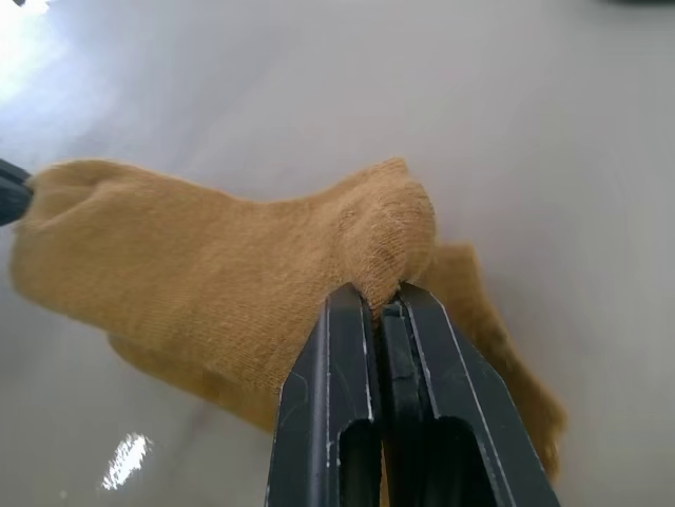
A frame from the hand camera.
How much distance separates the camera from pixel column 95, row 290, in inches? 5.3 inches
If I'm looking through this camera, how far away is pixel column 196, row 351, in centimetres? 11.6 centimetres
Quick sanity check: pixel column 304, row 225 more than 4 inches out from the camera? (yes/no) Yes
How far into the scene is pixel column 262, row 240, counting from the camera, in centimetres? 13.7 centimetres
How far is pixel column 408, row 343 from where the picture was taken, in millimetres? 70 millimetres
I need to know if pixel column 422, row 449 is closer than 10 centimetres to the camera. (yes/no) Yes
